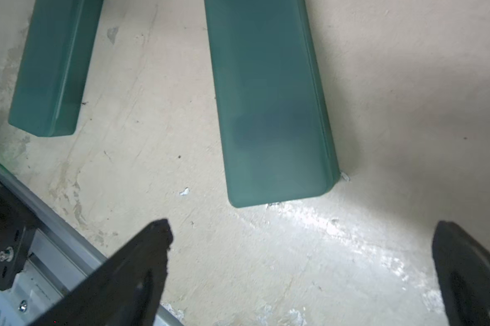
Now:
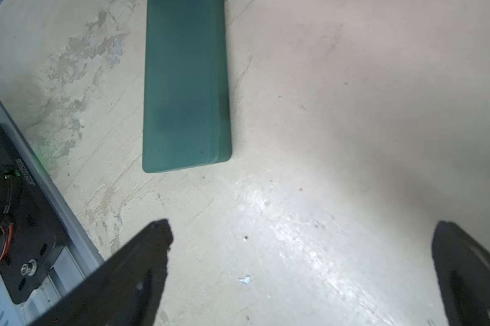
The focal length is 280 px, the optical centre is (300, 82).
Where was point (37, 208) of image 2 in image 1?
[6, 202]
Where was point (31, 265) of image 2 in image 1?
[8, 252]
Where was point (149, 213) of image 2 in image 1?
[101, 171]
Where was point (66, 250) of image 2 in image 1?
[39, 232]
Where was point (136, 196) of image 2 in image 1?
[87, 160]
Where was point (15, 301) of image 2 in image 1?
[1, 288]
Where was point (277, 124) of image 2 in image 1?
[187, 51]
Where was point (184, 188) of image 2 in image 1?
[124, 137]
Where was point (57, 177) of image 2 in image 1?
[20, 172]
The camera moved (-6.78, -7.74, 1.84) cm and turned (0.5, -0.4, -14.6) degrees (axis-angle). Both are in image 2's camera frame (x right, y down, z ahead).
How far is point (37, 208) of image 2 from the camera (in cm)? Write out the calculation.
In image 1: (6, 202)
Lens distortion: small, but non-square pixels can throw off triangulation
Depth ≈ 27.7 cm
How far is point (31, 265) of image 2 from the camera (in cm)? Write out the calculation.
In image 1: (8, 252)
Lens distortion: small, but non-square pixels can throw off triangulation
Depth ≈ 26.1 cm
